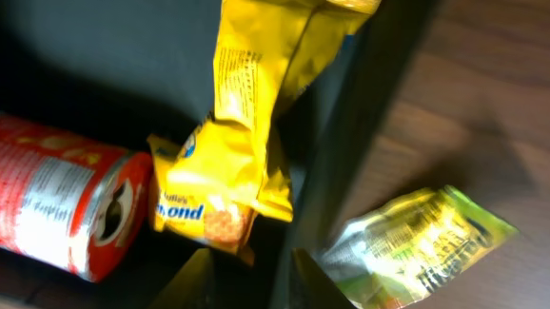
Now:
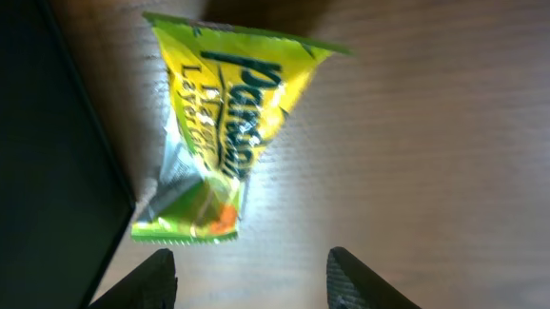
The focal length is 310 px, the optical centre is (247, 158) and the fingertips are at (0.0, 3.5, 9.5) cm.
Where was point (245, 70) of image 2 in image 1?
[479, 235]
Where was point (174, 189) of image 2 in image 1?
[337, 271]
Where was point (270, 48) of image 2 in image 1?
[492, 223]
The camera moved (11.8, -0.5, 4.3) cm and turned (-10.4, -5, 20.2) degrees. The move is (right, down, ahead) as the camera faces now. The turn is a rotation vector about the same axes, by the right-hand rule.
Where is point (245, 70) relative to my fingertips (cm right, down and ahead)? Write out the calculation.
Match in image 1: (479, 235)
Lens distortion: small
Corrected for the turn = (479, 235) rotated by (10.4, 5, -20.2) degrees = (526, 87)
Disparity in x = 526 - 245 = 281 px
Pixels from centre = 526 - 247 = 279 px
Depth = (focal length × move right - pixels from centre × move ahead) / disparity = (310 × 11.8 - 279 × 4.3) / 281 = (3658 - 1199.7) / 281 = 2458.3 / 281 = 8.7 cm
Right of the camera = (x - centre x) × depth / focal length = (245 - 247) × 8.7 / 310 = -0.1 cm
Down from the camera = (y - centre y) × depth / focal length = (70 - 158) × 8.7 / 310 = -2.5 cm
From the fingertips = (right, down, depth) - fingertips = (-0.1, -2.5, 8.7) - (0.0, 3.5, 9.5) = (-0.1, -6.0, -0.8) cm
Between the fingers? no
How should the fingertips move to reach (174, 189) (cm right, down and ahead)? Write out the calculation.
Match in image 1: (337, 271)
Lens distortion: small
Corrected for the turn = (337, 271) rotated by (10.4, 5, -20.2) degrees = (387, 173)
Disparity in x = 387 - 174 = 213 px
Pixels from centre = 387 - 247 = 140 px
Depth = (focal length × move right - pixels from centre × move ahead) / disparity = (310 × 11.8 - 140 × 4.3) / 213 = (3658 - 602) / 213 = 3056 / 213 = 14.3 cm
Right of the camera = (x - centre x) × depth / focal length = (174 - 247) × 14.3 / 310 = -3.4 cm
Down from the camera = (y - centre y) × depth / focal length = (189 - 158) × 14.3 / 310 = 1.4 cm
From the fingertips = (right, down, depth) - fingertips = (-3.4, 1.4, 14.3) - (0.0, 3.5, 9.5) = (-3.4, -2.1, 4.8) cm
Between the fingers? no
